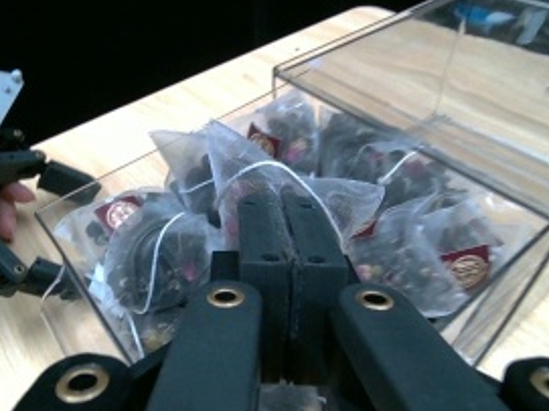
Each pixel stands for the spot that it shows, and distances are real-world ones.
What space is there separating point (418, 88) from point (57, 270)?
0.291m

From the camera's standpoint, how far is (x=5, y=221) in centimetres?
28.8

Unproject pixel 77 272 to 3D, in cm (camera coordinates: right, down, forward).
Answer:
(-7.5, 2.6, 16.3)

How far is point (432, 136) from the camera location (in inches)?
14.93

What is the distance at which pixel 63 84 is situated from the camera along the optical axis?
1.083 m

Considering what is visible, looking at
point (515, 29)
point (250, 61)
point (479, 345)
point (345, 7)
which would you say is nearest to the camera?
point (479, 345)

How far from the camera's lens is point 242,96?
429 millimetres

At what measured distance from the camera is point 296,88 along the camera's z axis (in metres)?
0.231

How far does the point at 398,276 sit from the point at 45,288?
190 mm

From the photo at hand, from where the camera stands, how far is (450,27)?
333 mm

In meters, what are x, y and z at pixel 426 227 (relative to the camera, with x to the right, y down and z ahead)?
(0.055, 0.008, 0.165)

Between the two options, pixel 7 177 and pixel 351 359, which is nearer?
pixel 351 359

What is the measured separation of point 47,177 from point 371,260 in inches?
9.58

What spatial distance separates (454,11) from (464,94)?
73 millimetres

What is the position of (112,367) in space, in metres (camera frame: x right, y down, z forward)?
(-0.023, 0.023, 0.059)

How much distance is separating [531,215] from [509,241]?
0.043 ft

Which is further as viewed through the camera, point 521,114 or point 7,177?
point 521,114

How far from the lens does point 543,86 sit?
0.325m

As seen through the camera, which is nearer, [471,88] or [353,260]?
[353,260]

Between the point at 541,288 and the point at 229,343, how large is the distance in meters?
0.241

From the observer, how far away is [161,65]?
1.244 metres

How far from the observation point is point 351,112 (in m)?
0.210

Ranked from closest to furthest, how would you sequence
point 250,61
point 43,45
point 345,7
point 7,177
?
point 7,177
point 250,61
point 43,45
point 345,7
